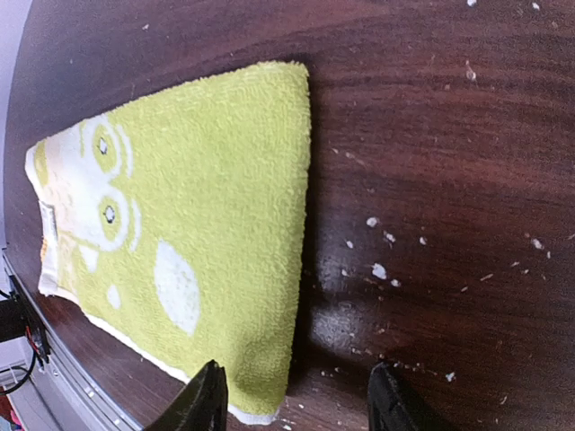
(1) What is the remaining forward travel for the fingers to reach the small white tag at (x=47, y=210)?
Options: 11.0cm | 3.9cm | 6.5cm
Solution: 11.0cm
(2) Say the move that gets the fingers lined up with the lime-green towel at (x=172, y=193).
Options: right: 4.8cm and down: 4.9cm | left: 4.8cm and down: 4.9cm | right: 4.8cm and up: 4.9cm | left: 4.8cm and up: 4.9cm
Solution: left: 4.8cm and up: 4.9cm
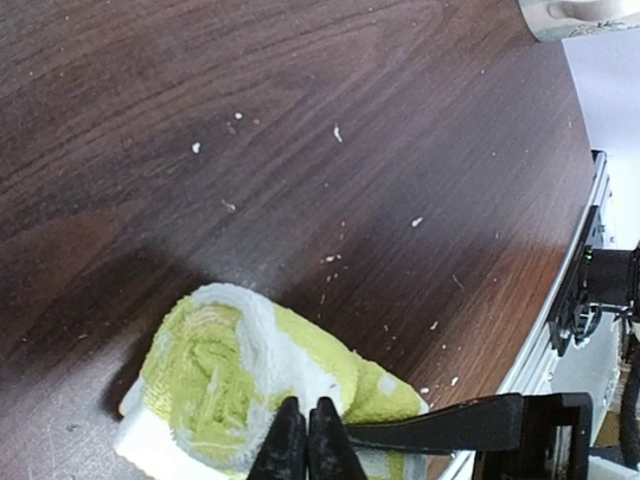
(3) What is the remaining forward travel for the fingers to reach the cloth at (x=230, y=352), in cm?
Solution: 1.8cm.
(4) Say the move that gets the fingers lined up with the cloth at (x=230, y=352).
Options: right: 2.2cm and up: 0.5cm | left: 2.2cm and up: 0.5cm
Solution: left: 2.2cm and up: 0.5cm
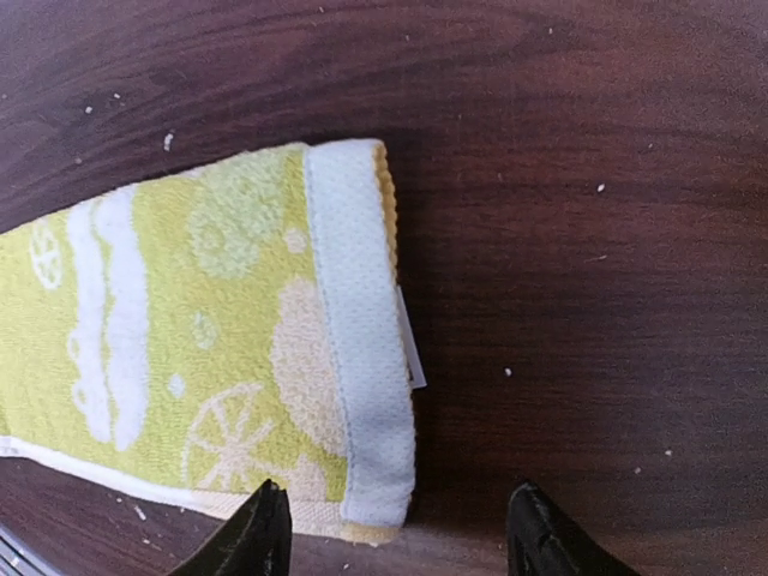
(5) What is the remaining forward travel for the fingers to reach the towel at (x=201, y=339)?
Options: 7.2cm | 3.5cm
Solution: 3.5cm
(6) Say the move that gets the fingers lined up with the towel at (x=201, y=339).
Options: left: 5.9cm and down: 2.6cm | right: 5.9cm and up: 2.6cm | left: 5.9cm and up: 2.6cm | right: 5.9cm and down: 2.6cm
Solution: left: 5.9cm and up: 2.6cm
